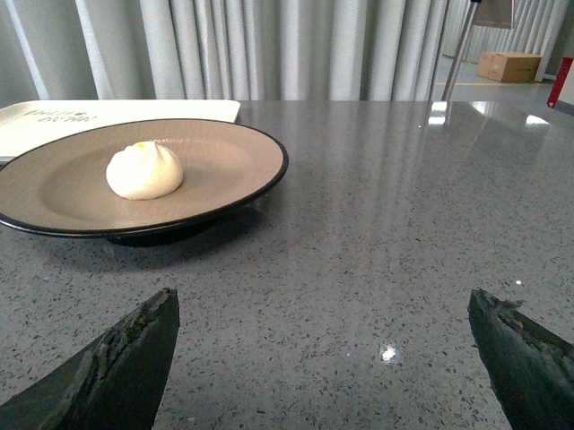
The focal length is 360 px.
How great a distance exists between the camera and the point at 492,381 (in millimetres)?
90

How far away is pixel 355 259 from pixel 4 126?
0.555m

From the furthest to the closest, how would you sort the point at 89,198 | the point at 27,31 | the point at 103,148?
the point at 27,31, the point at 103,148, the point at 89,198

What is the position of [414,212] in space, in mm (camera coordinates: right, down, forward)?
(114, -6, 319)

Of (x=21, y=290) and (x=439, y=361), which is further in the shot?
(x=21, y=290)

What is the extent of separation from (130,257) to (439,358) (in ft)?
0.695

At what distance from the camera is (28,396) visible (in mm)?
61

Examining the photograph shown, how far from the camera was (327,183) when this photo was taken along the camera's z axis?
0.372m

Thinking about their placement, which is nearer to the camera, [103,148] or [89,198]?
[89,198]

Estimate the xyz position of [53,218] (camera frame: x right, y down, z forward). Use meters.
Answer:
(-0.151, -0.001, 0.228)

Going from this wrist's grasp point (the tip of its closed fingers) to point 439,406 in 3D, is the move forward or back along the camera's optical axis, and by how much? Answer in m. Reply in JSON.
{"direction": "forward", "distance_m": 0.062}

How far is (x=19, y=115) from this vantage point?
0.565 m

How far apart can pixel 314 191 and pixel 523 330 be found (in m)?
0.284

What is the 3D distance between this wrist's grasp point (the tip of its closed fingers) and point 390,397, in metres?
0.098

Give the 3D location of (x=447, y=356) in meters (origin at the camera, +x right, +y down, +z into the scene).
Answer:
(0.083, 0.072, 0.185)

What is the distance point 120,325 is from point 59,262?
0.707ft

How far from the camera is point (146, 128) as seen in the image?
0.371 metres

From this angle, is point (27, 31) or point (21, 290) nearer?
point (21, 290)

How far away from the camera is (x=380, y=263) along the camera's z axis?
253 millimetres

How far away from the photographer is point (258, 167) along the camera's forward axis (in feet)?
0.998

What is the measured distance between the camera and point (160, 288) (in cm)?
23.1

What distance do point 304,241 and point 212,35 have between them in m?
0.509

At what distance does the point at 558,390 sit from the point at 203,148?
0.339 metres

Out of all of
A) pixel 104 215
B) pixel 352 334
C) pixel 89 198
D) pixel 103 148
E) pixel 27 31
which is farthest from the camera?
pixel 27 31

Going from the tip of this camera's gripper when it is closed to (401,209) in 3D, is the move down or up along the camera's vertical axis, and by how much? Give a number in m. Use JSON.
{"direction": "up", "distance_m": 0.032}

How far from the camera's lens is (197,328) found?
20.2cm

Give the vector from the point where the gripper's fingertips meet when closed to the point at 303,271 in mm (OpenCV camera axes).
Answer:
(3, 14, 146)
